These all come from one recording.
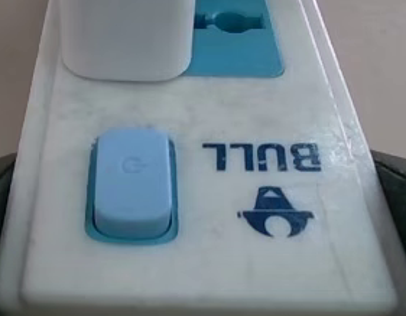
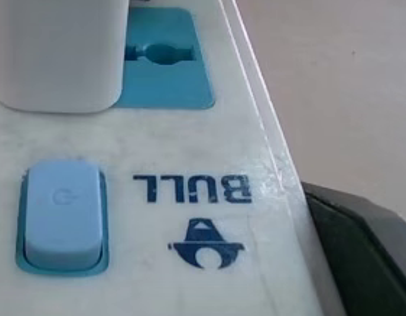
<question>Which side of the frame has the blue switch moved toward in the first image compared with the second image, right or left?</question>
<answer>right</answer>
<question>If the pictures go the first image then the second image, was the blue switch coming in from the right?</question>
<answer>yes</answer>
